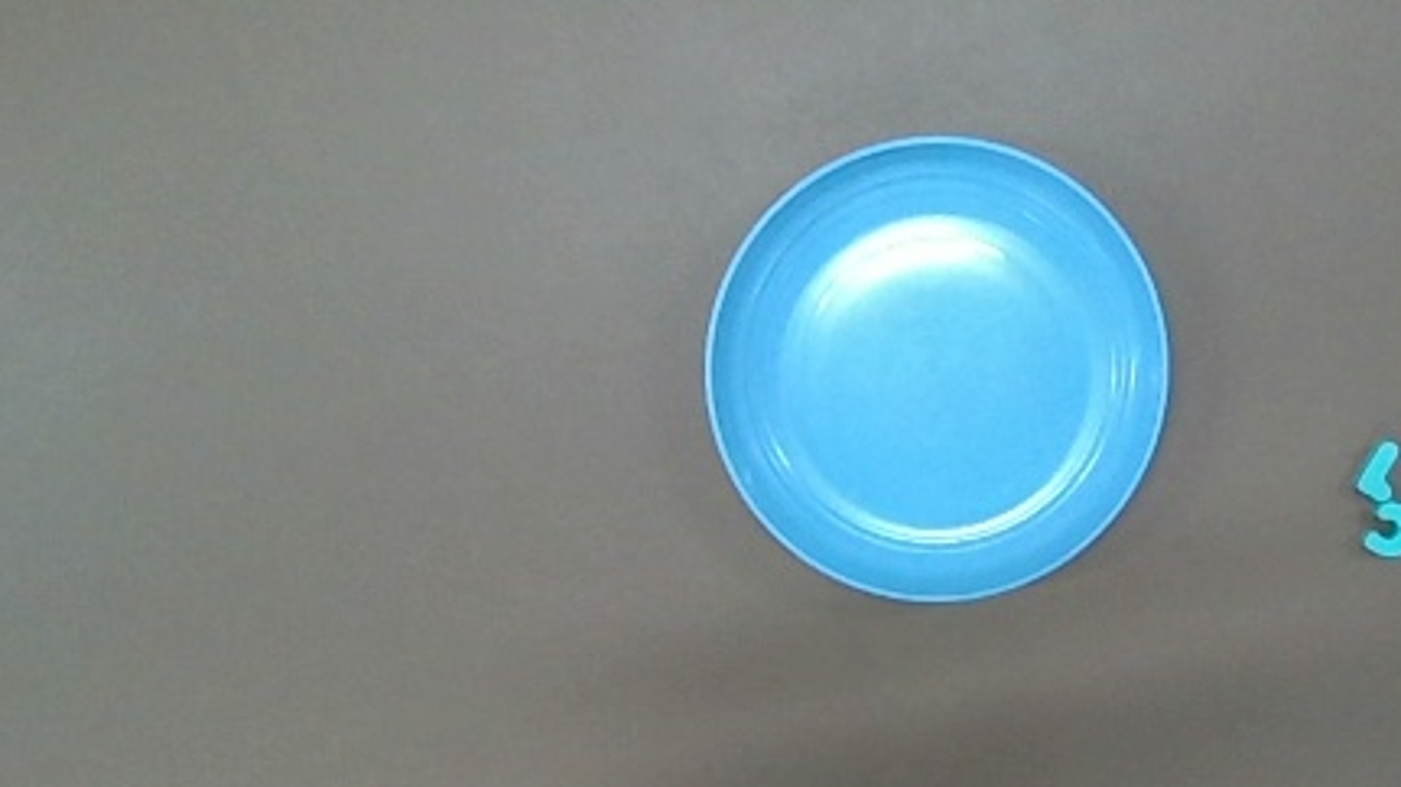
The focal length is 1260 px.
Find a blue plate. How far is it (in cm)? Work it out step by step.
Pixel: (941, 330)
Edge pixels: (936, 138), (936, 600)
Apparent span = 600 − 138 = 462 px
True span ≈ 19.7 cm
Distance from the camera = focal length × true span ÷ apparent span = 1260 × 19.7 ÷ 462 = 53.7 cm
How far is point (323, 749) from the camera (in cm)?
60.2
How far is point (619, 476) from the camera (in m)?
0.574
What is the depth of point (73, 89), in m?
0.548
